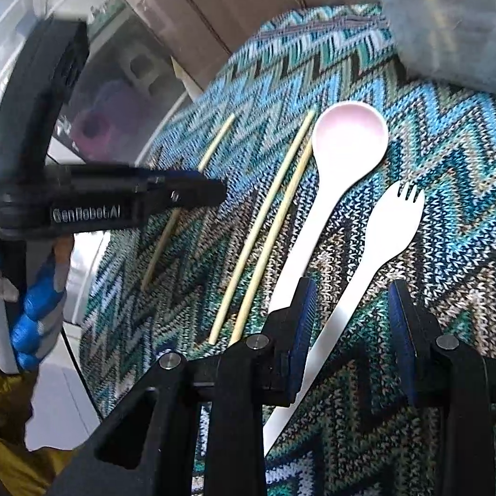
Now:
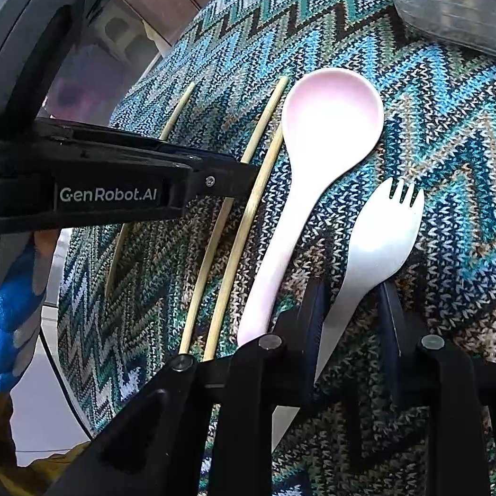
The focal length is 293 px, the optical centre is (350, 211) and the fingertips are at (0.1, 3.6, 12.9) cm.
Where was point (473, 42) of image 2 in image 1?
[457, 78]
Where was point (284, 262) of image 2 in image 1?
[311, 247]
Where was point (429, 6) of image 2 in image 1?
[423, 53]
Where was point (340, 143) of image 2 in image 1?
[356, 157]
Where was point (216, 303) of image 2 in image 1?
[249, 286]
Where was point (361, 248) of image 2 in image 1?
[372, 231]
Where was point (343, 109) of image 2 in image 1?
[358, 132]
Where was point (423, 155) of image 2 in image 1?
[418, 164]
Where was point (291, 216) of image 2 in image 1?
[317, 211]
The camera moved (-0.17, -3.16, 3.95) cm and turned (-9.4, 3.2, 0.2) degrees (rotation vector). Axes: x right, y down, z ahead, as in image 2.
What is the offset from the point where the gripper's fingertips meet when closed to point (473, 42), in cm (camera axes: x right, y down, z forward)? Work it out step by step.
In image 1: (457, 78)
Lens distortion: too large to triangulate
Depth by eye ~ 13.5 cm
Right of the camera ~ 6.9 cm
Down from the camera ~ -9.6 cm
From the fingertips = (right, down, depth) - fingertips = (6.9, -9.6, 13.5) - (0.1, 3.6, 12.9) = (6.8, -13.2, 0.6) cm
Between the fingers? no
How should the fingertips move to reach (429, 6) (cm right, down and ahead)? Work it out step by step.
In image 1: (423, 53)
Lens distortion: too large to triangulate
Depth by eye ~ 12.8 cm
Right of the camera ~ 4.4 cm
Down from the camera ~ -11.3 cm
From the fingertips = (right, down, depth) - fingertips = (4.4, -11.3, 12.8) - (0.1, 3.6, 12.9) = (4.3, -14.9, -0.1) cm
Between the fingers? no
